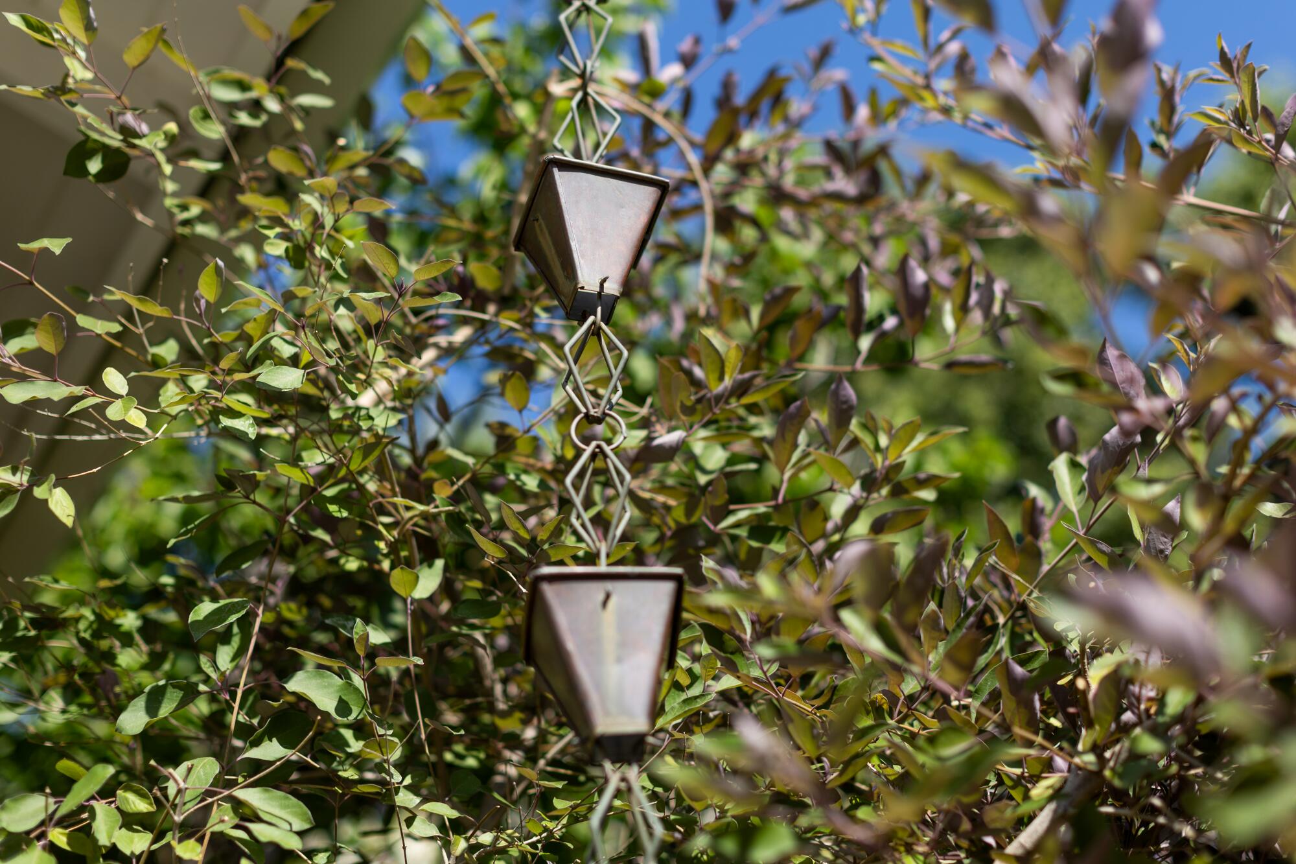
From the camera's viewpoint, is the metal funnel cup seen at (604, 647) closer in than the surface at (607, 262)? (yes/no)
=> Yes.
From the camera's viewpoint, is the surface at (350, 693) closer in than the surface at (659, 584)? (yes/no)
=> No.
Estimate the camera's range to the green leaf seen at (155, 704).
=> About 76.8 cm.
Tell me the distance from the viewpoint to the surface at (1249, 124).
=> The depth is 78.2 cm.
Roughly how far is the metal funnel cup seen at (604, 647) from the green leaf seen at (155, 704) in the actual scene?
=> roughly 36.4 cm
